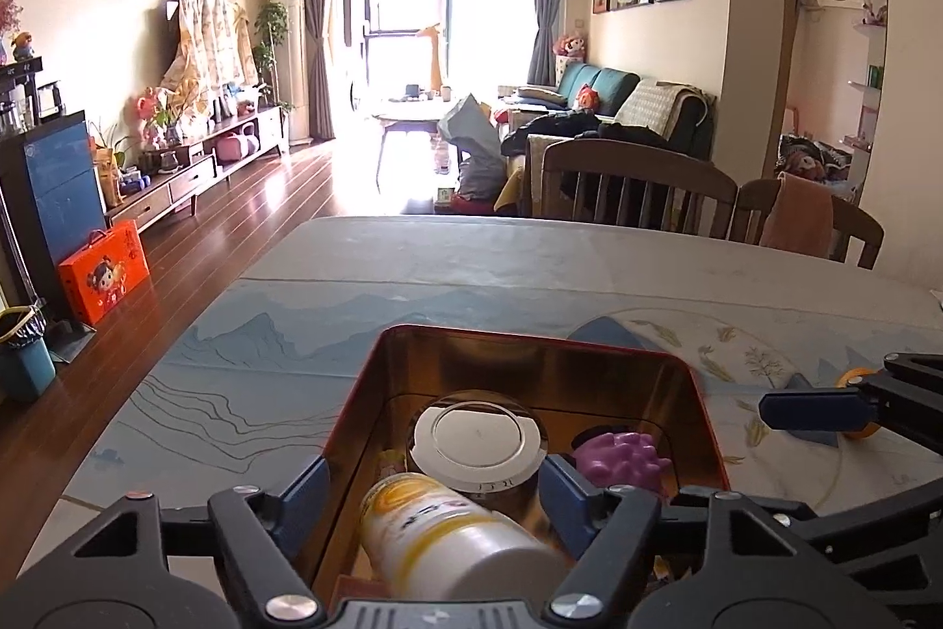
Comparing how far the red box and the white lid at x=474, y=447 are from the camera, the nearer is the white lid.
